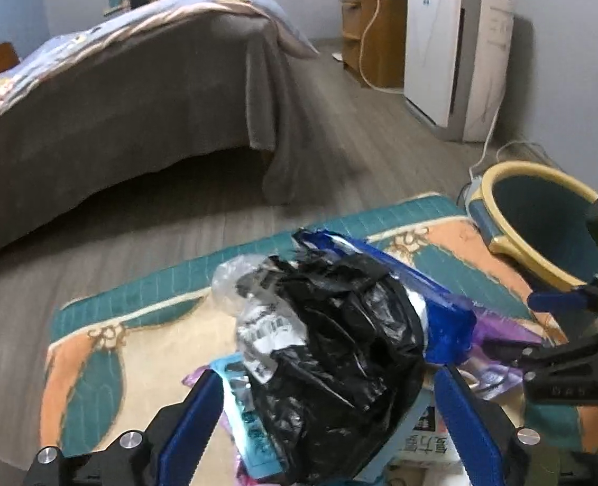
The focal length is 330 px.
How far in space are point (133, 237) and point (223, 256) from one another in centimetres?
56.9

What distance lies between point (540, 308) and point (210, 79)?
2.308ft

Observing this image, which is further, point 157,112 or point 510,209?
point 157,112

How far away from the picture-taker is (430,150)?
37.62 inches

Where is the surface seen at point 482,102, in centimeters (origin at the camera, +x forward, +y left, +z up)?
(90.4, -59.8, 50.0)

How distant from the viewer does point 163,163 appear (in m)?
0.74

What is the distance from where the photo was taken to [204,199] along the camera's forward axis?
851mm

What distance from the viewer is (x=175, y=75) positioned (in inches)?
24.29

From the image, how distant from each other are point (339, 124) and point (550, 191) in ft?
2.83

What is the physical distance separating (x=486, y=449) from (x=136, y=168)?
857mm

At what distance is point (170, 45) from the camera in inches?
22.89

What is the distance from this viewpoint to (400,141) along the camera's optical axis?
39.89 inches

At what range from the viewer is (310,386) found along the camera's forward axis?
0.372ft

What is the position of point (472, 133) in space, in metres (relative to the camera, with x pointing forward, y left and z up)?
(0.983, -0.592, 0.405)

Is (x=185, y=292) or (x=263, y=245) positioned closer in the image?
(x=185, y=292)

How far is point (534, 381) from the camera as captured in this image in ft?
0.44

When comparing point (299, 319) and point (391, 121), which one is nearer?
point (299, 319)

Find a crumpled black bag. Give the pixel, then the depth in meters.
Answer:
(346, 361), 0.115 meters
